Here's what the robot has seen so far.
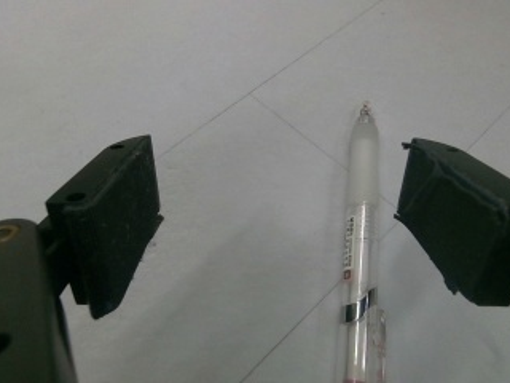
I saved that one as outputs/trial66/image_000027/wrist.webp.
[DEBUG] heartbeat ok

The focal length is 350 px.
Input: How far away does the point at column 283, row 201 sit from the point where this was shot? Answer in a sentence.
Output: Seen from the camera, the point at column 283, row 201 lies at a depth of 14.3 cm.
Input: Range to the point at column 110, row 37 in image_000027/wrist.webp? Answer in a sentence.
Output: The point at column 110, row 37 in image_000027/wrist.webp sits 20.5 cm from the camera.
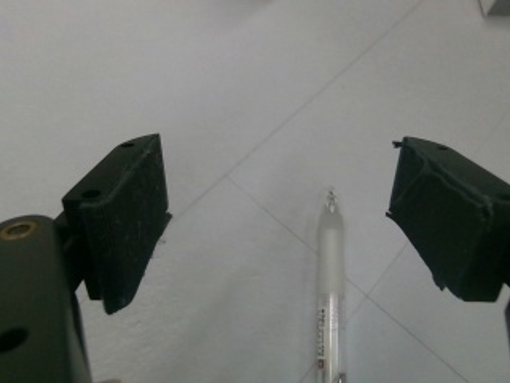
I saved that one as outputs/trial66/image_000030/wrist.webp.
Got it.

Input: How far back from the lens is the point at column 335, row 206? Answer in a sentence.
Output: The point at column 335, row 206 has a depth from the camera of 17.9 cm.
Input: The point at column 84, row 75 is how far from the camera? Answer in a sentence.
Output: In this image, the depth of the point at column 84, row 75 is roughly 22.5 cm.
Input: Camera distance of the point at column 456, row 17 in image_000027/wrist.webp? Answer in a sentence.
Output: The distance between the lens and the point at column 456, row 17 in image_000027/wrist.webp is 18.7 cm.
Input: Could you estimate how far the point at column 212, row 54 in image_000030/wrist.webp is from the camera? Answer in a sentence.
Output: The scene depth at the point at column 212, row 54 in image_000030/wrist.webp is 23.1 cm.
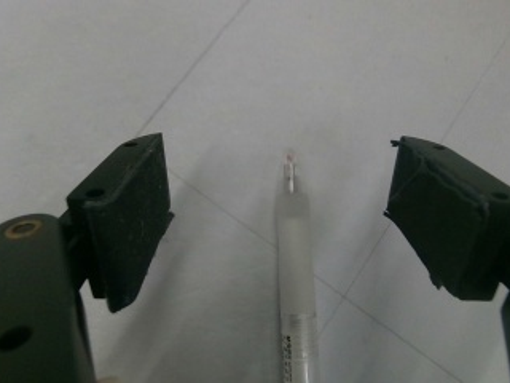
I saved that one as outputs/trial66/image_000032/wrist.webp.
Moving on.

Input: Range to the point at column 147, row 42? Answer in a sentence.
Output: The point at column 147, row 42 sits 12.9 cm from the camera.
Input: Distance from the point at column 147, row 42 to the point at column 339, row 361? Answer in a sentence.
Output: A string stretched from the point at column 339, row 361 to the point at column 147, row 42 would measure 13.3 cm.
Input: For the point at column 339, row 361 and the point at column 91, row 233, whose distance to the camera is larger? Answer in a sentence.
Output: Of the point at column 339, row 361 and the point at column 91, row 233, the more distant from the viewpoint is the point at column 339, row 361.
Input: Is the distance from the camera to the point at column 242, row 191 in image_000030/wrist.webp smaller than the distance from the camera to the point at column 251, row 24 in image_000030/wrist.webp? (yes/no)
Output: yes
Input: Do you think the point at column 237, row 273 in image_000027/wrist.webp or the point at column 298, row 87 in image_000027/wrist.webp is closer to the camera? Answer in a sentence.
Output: Of the point at column 237, row 273 in image_000027/wrist.webp and the point at column 298, row 87 in image_000027/wrist.webp, the one in front from the camera's view is the point at column 237, row 273 in image_000027/wrist.webp.
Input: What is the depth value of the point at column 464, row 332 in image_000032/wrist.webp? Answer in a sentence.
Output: Seen from the camera, the point at column 464, row 332 in image_000032/wrist.webp lies at a depth of 12.1 cm.
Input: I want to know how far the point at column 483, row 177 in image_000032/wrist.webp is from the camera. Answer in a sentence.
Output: The point at column 483, row 177 in image_000032/wrist.webp lies at roughly 8.1 cm from the camera.
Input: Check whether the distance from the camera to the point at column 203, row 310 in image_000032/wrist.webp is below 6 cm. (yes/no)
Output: no
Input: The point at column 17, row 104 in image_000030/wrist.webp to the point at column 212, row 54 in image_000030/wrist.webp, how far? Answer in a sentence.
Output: The distance from the point at column 17, row 104 in image_000030/wrist.webp to the point at column 212, row 54 in image_000030/wrist.webp is 12.7 cm.
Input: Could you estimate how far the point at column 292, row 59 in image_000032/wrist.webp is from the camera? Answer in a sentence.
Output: Measured from the camera, the point at column 292, row 59 in image_000032/wrist.webp is 13.0 cm away.
